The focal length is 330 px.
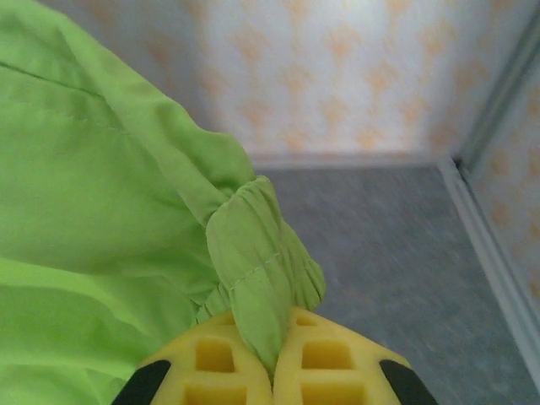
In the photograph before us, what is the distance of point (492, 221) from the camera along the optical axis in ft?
1.98

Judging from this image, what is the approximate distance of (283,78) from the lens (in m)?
0.55

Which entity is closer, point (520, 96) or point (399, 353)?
point (399, 353)

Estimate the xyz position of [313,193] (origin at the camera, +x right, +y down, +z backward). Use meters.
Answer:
(0.072, -0.011, -0.594)

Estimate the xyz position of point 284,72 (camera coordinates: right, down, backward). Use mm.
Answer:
(19, -211, -544)

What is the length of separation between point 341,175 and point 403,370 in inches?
22.72

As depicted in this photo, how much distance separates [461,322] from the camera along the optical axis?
0.44 m

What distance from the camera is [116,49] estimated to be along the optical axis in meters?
0.51

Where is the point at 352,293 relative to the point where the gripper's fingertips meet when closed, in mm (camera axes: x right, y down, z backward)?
(112, 98, -375)

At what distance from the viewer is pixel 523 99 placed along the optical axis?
20.51 inches

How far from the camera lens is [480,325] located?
0.43 meters

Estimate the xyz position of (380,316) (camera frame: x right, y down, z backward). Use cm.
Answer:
(14.6, 15.9, -44.6)

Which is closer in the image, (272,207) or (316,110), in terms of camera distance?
(272,207)

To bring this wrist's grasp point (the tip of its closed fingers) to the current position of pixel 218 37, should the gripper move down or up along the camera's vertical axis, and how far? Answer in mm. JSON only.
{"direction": "up", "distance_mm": 283}

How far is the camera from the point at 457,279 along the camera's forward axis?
477mm

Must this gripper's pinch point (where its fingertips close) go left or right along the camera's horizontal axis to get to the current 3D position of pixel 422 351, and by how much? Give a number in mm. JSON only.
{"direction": "right", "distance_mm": 188}

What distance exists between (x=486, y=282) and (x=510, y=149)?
0.789ft

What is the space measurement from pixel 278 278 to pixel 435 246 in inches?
19.95

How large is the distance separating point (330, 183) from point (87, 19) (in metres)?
0.47

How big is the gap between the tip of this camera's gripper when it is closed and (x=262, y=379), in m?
0.04

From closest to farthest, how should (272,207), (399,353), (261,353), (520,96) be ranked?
(261,353)
(272,207)
(399,353)
(520,96)

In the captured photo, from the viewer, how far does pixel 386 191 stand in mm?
590

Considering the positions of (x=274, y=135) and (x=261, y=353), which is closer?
(x=261, y=353)

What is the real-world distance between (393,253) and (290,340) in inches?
18.76

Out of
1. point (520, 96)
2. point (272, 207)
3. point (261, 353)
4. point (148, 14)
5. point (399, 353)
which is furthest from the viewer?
point (520, 96)

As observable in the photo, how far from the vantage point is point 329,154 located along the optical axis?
26.01 inches

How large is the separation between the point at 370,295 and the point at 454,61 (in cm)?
39.3
